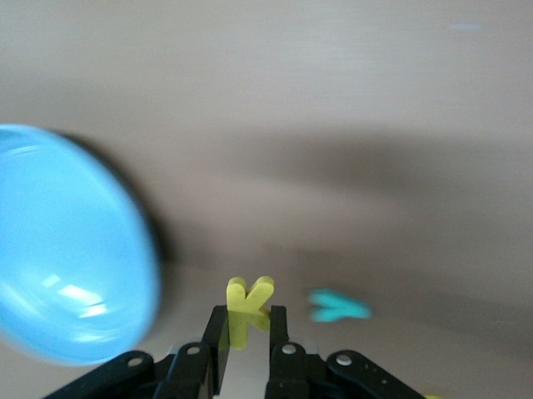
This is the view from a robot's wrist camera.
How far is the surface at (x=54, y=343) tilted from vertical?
60 deg
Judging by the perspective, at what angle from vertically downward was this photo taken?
21 deg
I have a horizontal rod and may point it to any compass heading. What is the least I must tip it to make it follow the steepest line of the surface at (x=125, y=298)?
18 deg
